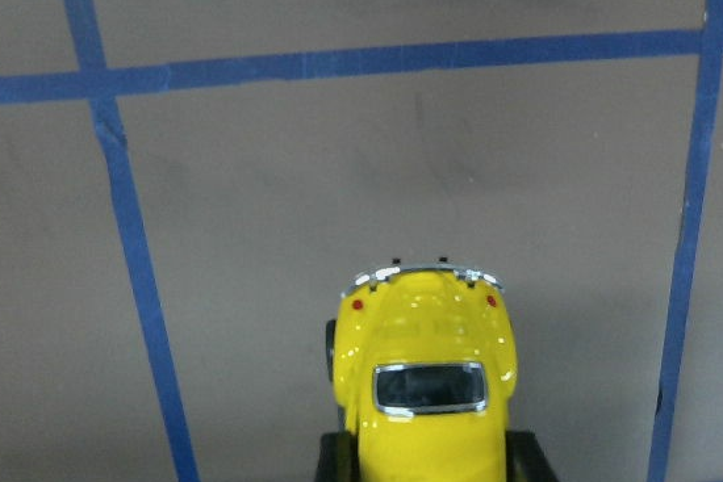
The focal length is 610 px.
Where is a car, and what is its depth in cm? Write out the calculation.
Pixel: (422, 357)
Edge pixels: (344, 415), (508, 410)
Size in the image = √((508 - 344)² + (415 - 410)²) = 164 px
Physical size ≈ 4.0 cm
Distance from the camera = focal length · physical size / size in the image = 610 · 4.0 / 164 = 14.9 cm
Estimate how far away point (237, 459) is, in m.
0.295
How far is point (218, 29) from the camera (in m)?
0.225
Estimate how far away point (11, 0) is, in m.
0.215
